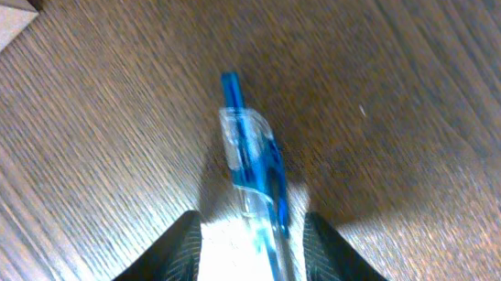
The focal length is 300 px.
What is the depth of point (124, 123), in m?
0.100
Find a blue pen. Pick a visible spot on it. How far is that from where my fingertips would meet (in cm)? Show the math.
Where the fingertips would meet: at (252, 224), depth ≈ 9.5 cm
Blue pen: at (252, 152), depth ≈ 8.8 cm
Forward = object depth - fingertip depth = 8.8 - 9.5 = -0.7 cm
Right of the fingertips ≈ 0.0 cm
Down from the fingertips ≈ -2.4 cm
Total distance = √(forward² + right² + down²) = √((-0.7)² + 0.0² + (-2.4)²) = 2.5 cm
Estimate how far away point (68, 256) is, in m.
0.111
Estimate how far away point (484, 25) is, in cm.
8.4
